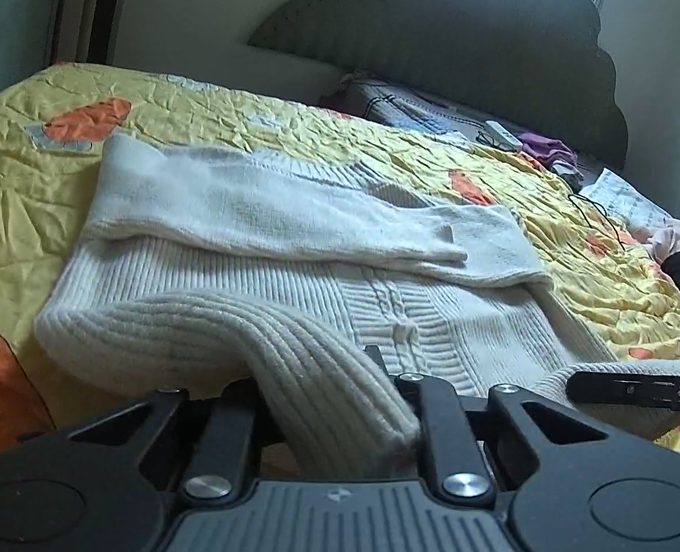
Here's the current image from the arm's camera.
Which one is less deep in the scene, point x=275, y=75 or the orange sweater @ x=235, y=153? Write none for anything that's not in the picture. none
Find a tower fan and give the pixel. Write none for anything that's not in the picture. none
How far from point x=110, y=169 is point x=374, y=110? 1.056 meters
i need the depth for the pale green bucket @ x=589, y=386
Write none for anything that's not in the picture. none
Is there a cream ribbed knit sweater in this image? Yes
